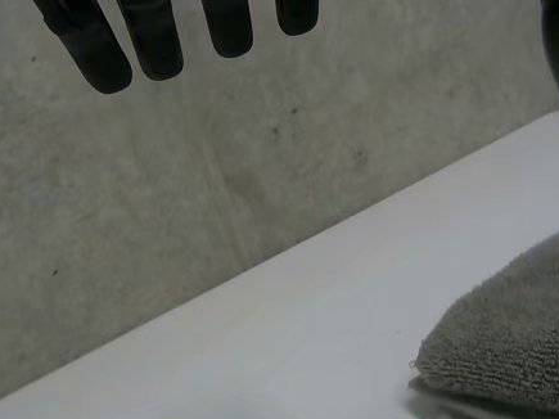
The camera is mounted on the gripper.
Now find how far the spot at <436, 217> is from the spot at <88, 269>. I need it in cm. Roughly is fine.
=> Roughly 41 cm in a straight line.
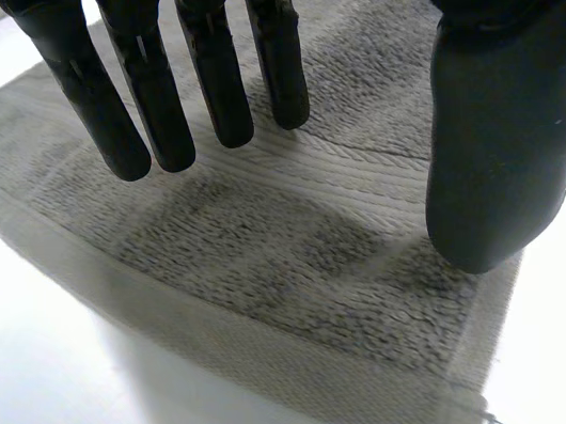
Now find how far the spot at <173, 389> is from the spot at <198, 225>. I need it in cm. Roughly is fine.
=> Roughly 6 cm in a straight line.
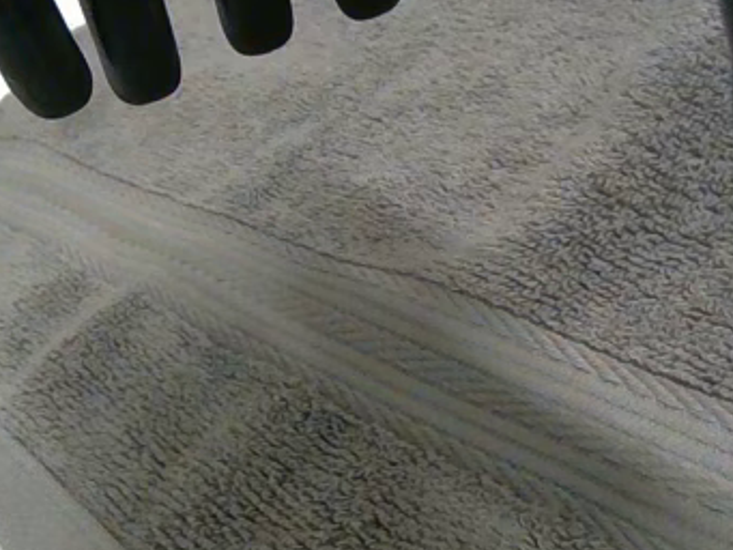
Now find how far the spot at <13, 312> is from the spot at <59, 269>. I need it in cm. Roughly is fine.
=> Roughly 2 cm in a straight line.
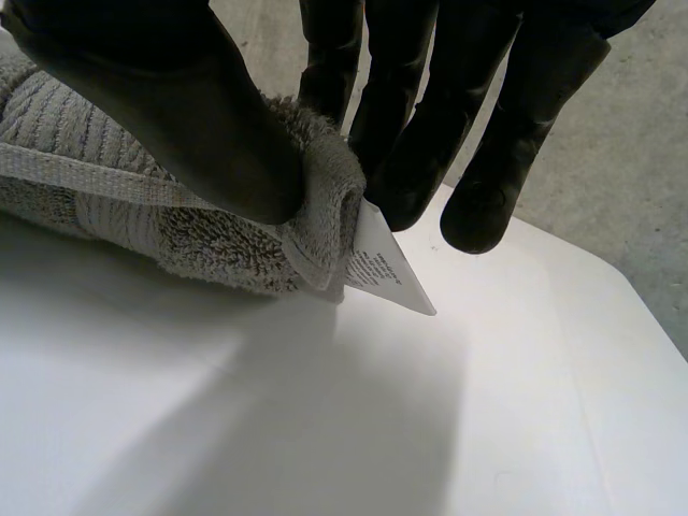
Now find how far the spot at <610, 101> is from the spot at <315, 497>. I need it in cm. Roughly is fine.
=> Roughly 61 cm in a straight line.
